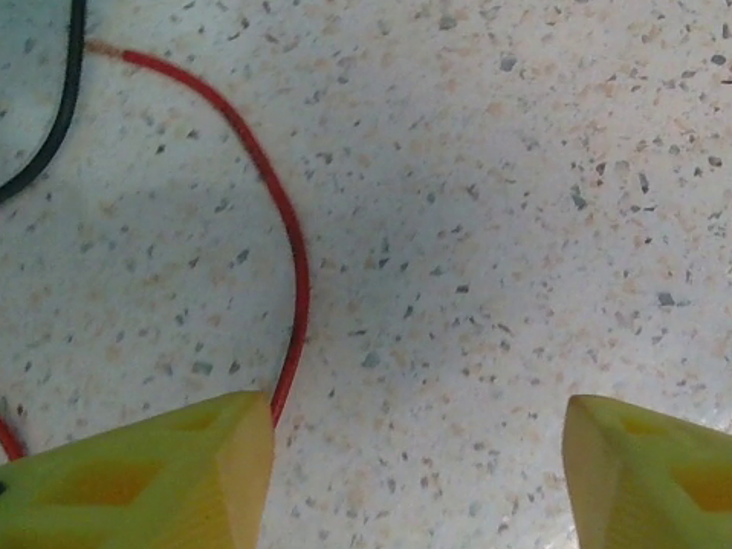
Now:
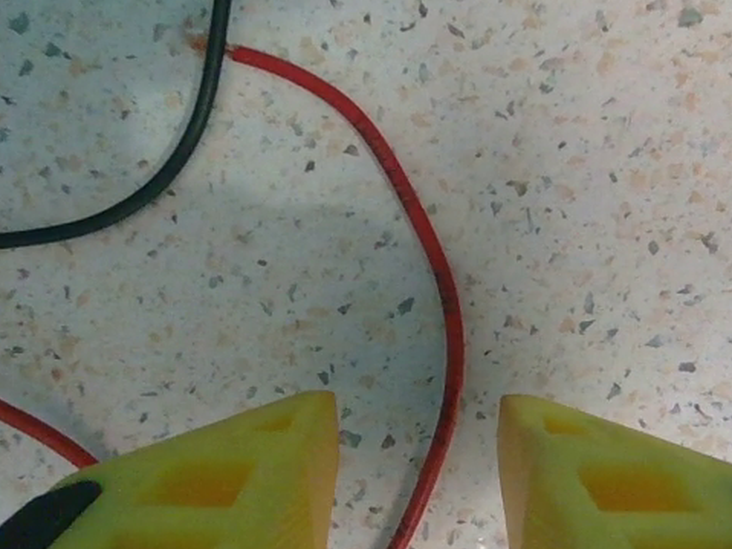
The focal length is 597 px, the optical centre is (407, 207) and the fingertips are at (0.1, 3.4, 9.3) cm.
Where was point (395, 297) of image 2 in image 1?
[234, 250]
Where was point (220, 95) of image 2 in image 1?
[83, 96]
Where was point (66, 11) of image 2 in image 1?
out of view
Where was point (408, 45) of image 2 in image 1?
[235, 50]
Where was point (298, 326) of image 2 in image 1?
[157, 279]
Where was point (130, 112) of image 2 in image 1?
[7, 112]
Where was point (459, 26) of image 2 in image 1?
[273, 34]
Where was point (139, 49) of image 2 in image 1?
[13, 60]
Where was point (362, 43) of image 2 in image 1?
[199, 50]
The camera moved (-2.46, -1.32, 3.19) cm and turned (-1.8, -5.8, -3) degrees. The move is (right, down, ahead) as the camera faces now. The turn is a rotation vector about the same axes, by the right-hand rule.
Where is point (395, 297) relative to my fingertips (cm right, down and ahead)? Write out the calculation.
Match in image 1: (234, 250)
Lens distortion: small
Corrected for the turn = (234, 250) rotated by (1.8, 5.8, 3) degrees = (297, 223)
Parallax in x = 297 - 395 = -98 px
Pixels from centre = 297 - 407 = -110 px
Depth = (focal length * move right - pixels from centre * move ahead) / parallax = (597 * (-2.46) - (-110) * 3.19) / (-98) = (-1468.62 - (-350.9)) / (-98) = -1117.72 / (-98) = 11.4 cm
Right of the camera = (x - centre x) * depth / focal length = (395 - 407) * 11.4 / 597 = -0.2 cm
Down from the camera = (y - centre y) * depth / focal length = (297 - 207) * 11.4 / 597 = 1.7 cm
From the fingertips = (right, down, depth) - fingertips = (-0.2, 1.7, 11.4) - (0.1, 3.4, 9.3) = (-0.3, -1.7, 2.1) cm
Would closing now pinch that exact spot? no
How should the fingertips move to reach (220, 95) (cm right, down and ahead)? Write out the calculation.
Match in image 1: (83, 96)
Lens distortion: small
Corrected for the turn = (83, 96) rotated by (1.8, 5.8, 3) degrees = (162, 68)
Parallax in x = 162 - 220 = -58 px
Pixels from centre = 162 - 407 = -245 px
Depth = (focal length * move right - pixels from centre * move ahead) / parallax = (597 * (-2.46) - (-245) * 3.19) / (-58) = (-1468.62 - (-781.55)) / (-58) = -687.07 / (-58) = 11.8 cm
Right of the camera = (x - centre x) * depth / focal length = (220 - 407) * 11.8 / 597 = -3.7 cm
Down from the camera = (y - centre y) * depth / focal length = (95 - 207) * 11.8 / 597 = -2.2 cm
From the fingertips = (right, down, depth) - fingertips = (-3.7, -2.2, 11.8) - (0.1, 3.4, 9.3) = (-3.8, -5.6, 2.5) cm
Would closing now pinch that exact spot? no
